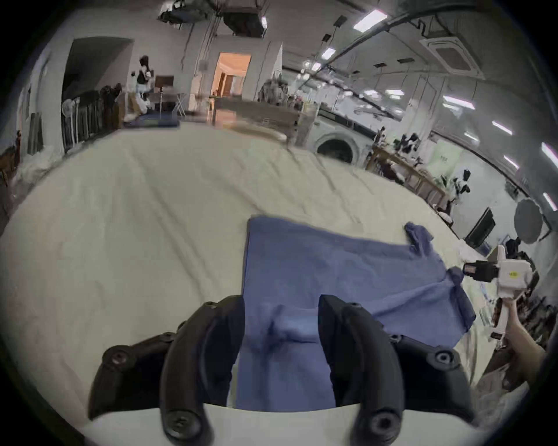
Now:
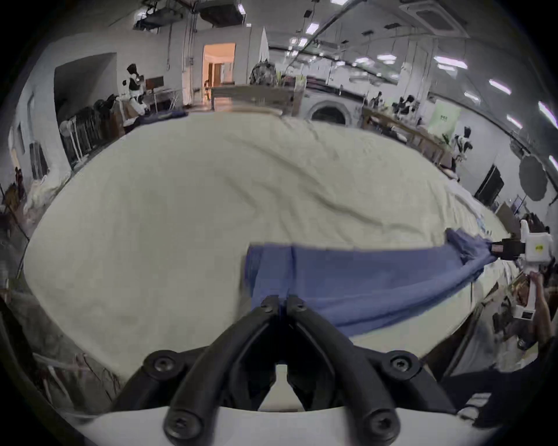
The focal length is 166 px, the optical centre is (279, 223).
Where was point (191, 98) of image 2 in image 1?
[197, 104]
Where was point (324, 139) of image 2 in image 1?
[338, 191]
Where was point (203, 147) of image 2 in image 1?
[169, 193]
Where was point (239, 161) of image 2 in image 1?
[215, 237]
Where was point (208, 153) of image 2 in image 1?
[173, 209]
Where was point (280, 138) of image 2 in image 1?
[283, 186]
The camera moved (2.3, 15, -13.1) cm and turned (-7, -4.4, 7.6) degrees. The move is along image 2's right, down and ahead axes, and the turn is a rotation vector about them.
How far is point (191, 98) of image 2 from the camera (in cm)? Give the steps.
Same point in image 1: (197, 104)
Lens distortion: too large to triangulate
Depth ≈ 424.3 cm
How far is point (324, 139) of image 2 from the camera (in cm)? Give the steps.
Same point in image 1: (338, 191)
Lens distortion: too large to triangulate
Depth ≈ 58.6 cm
